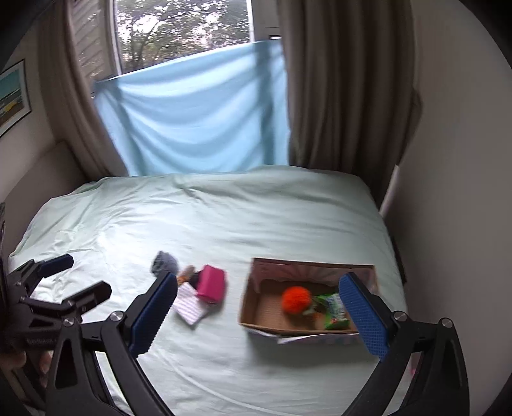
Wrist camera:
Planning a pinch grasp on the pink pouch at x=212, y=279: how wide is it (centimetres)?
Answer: 7.2
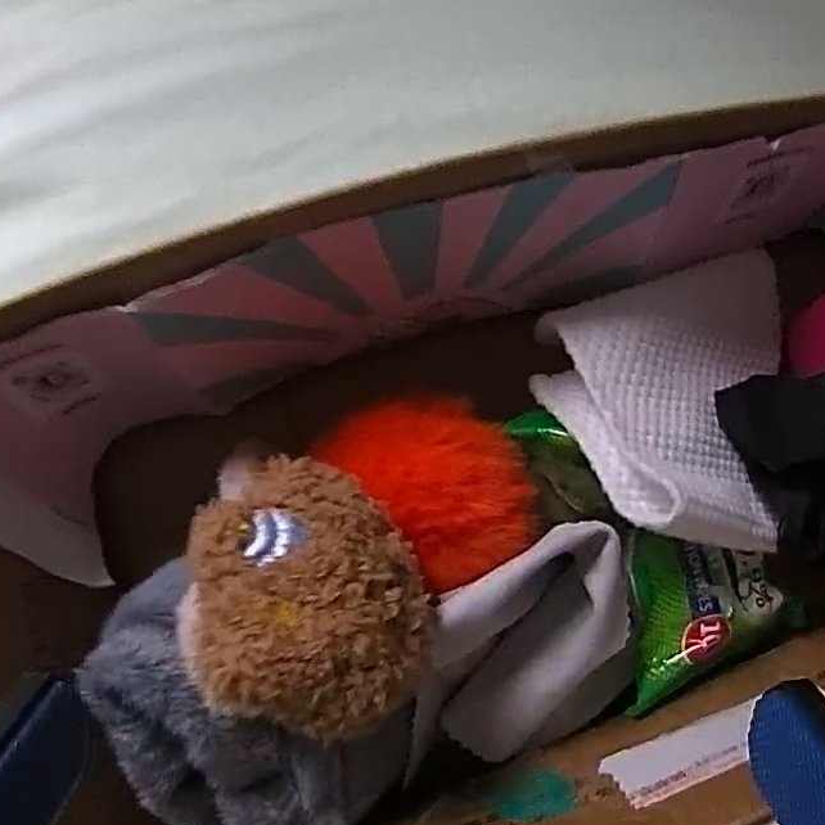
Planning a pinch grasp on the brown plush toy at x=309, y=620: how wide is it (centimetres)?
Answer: 5.8
